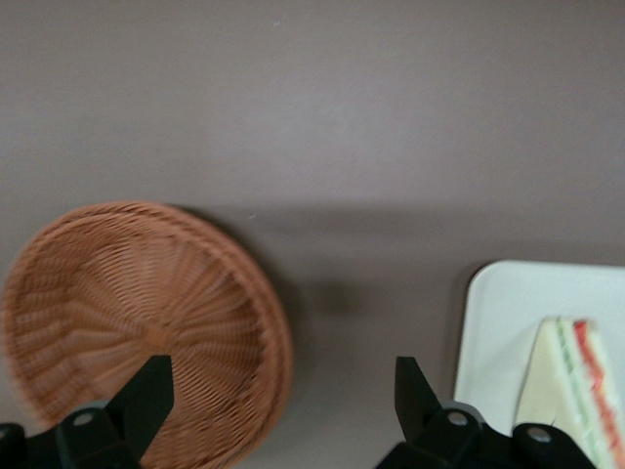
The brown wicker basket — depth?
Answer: 40.0 centimeters.
